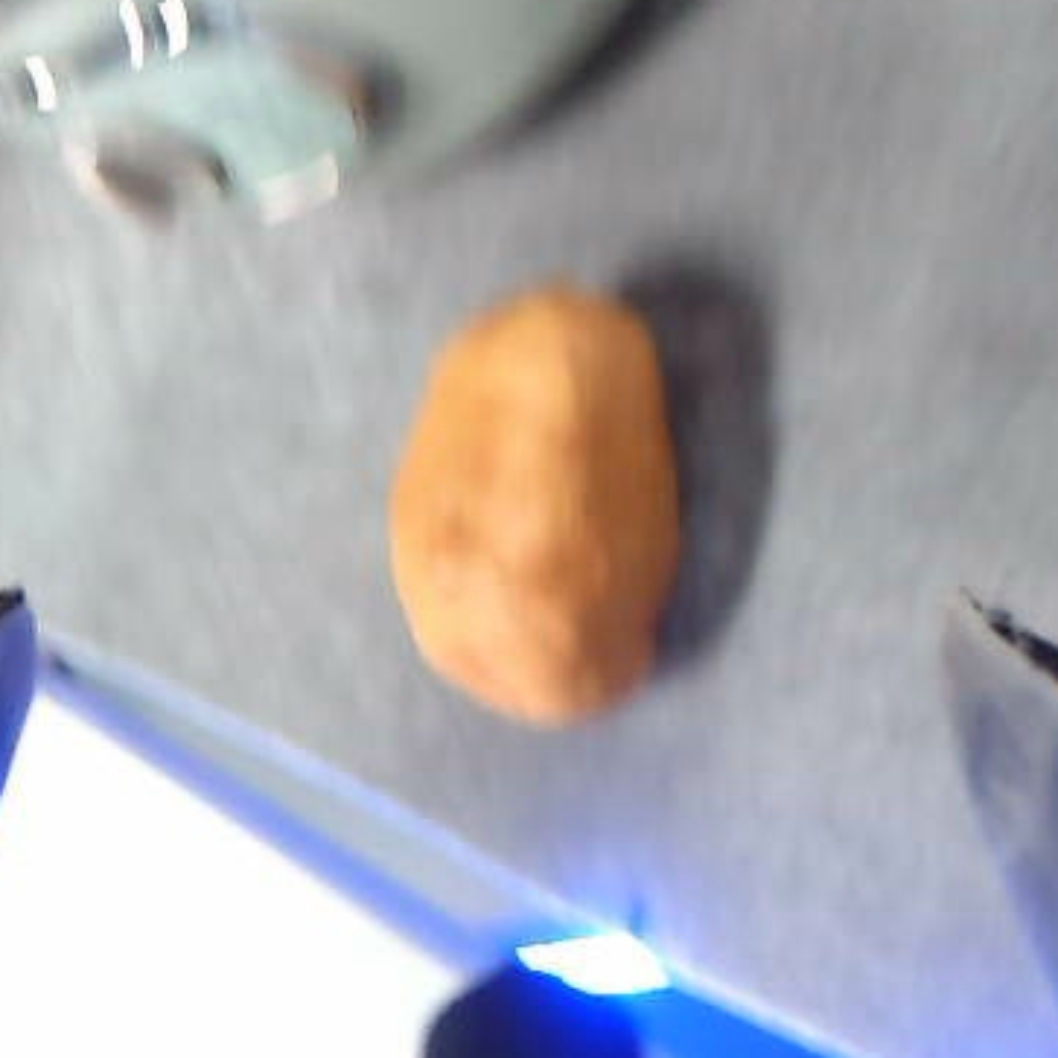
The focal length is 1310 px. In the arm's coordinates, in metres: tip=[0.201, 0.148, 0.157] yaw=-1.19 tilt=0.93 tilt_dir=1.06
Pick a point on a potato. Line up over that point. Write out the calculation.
Potato: pixel (534, 505)
Going straight down, the gripper lands at: (1035, 704)
Gap right in the image ≈ -0.078 m
Gap up in the image ≈ 0.039 m
Image right, in the arm's axes = (cos(yaw), sin(yaw)) = (cos(-1.19), sin(-1.19)) = (0.372, -0.928)
Image up, in the arm's axes = (-sin(yaw), cos(yaw)) = (0.928, 0.372)
Move = gap right × image right + gap up × image up = -0.078 × (0.372, -0.928) + 0.039 × (0.928, 0.372) = (0.007, 0.087) m
Target = tip + move = (0.201, 0.148) + (0.007, 0.087) = (0.208, 0.235) m
Length of the move = √(0.007² + 0.087²) = 0.087 m
Lined up to begin with (within 0.02 m)? 0.087 ≥ 0.02, so no
